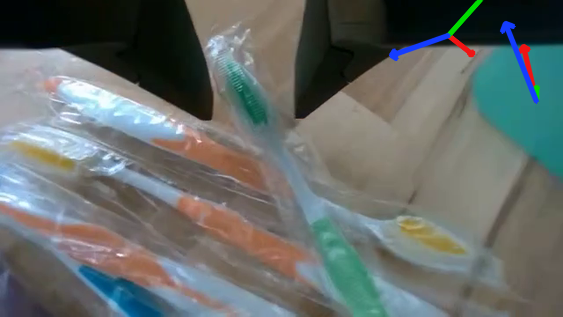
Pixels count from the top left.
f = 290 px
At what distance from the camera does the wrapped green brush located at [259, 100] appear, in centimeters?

12.7 cm

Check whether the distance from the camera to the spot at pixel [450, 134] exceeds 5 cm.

yes

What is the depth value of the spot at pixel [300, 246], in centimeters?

10.7 cm

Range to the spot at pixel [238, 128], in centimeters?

12.1 cm

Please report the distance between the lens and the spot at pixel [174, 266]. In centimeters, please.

10.5 cm

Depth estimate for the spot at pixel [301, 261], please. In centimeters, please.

10.6 cm

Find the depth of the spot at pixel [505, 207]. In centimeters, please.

11.5 cm

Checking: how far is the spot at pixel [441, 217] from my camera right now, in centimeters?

11.4 cm

